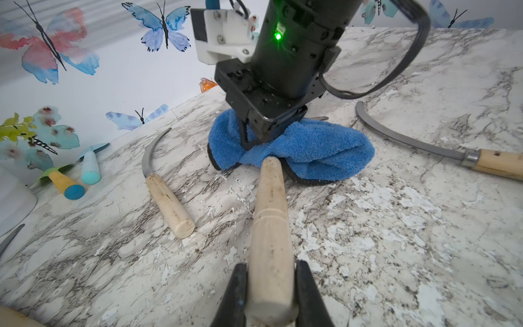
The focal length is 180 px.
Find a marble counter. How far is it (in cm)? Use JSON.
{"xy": [395, 255], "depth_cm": 15.5}
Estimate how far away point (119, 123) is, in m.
0.468
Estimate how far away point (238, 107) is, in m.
0.150
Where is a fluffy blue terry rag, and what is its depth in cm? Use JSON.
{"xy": [316, 152], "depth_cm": 17.9}
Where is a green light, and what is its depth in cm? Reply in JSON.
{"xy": [278, 36], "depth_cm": 12.5}
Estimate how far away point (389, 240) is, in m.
0.163
